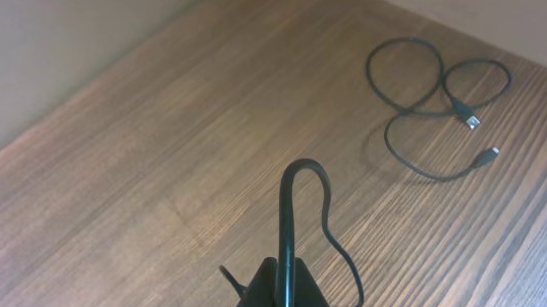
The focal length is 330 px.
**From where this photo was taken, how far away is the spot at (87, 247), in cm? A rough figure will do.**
Approx. 43 cm

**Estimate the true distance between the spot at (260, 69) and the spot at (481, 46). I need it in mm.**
Approx. 337 mm

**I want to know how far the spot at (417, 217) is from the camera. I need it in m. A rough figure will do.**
Approx. 0.38 m

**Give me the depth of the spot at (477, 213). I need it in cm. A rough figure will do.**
Approx. 37 cm

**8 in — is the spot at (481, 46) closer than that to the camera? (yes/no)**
No

